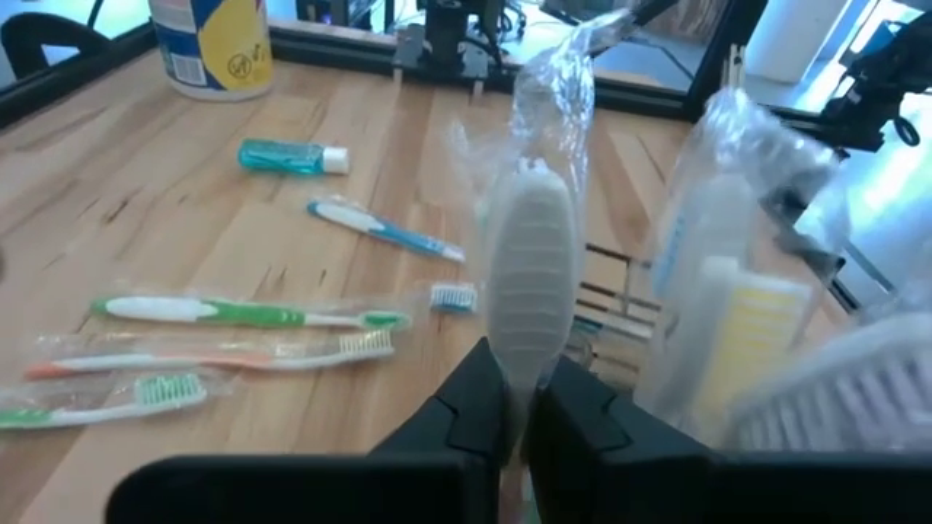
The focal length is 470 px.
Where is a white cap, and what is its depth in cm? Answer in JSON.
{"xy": [335, 153], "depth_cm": 41.5}
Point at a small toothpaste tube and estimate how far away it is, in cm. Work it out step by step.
Pixel: (306, 159)
Edge pixels: (239, 154), (348, 162)
Apparent size = √((348 − 239)² + (162 − 154)²) = 109 px
True size ≈ 9.1 cm
Distance = focal length × true size / apparent size = 470 × 9.1 / 109 = 39.2 cm
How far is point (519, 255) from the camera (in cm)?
7.1
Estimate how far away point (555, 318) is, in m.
0.073
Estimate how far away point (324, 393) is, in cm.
25.5
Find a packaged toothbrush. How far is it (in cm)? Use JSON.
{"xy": [79, 401], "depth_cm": 22.9}
